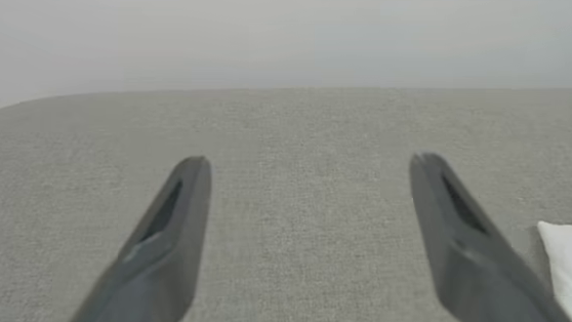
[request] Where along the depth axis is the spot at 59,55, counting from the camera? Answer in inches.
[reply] 23.0 in
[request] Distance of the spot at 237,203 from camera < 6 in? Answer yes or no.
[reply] no
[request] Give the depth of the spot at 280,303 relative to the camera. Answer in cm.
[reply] 28.7 cm
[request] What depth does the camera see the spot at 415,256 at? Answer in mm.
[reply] 301 mm
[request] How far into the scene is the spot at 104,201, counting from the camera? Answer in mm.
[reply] 360 mm
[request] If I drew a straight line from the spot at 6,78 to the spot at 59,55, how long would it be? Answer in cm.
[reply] 7.4 cm
